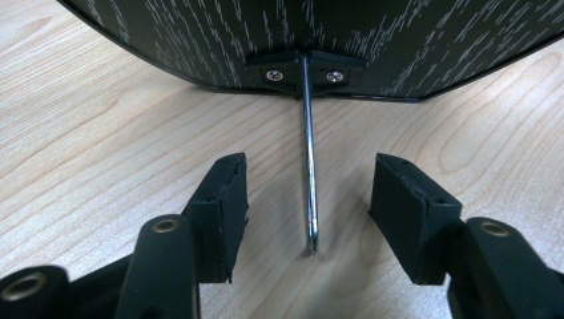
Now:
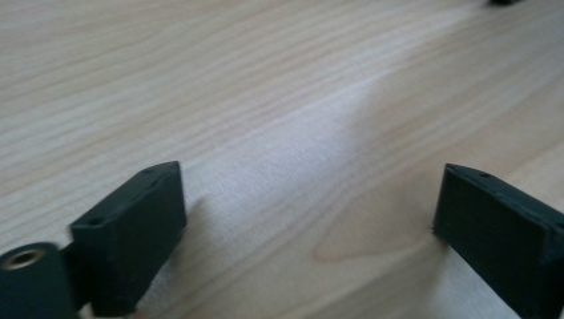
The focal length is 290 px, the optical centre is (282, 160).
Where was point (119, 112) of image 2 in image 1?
out of view
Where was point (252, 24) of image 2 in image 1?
out of view
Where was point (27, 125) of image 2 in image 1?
out of view
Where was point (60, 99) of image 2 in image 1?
out of view
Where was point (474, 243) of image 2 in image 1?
on the gripper
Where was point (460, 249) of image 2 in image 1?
on the gripper
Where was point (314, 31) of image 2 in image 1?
out of view
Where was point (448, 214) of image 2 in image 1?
on the gripper
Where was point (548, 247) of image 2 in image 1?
on the gripper
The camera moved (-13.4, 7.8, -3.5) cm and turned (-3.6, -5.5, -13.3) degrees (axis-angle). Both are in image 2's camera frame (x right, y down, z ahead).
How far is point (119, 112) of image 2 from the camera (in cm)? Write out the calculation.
In image 1: out of view, so can't triangulate
Depth ~ 12.0 cm
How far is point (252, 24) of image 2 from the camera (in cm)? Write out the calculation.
In image 1: out of view, so can't triangulate
Depth ~ 14.5 cm
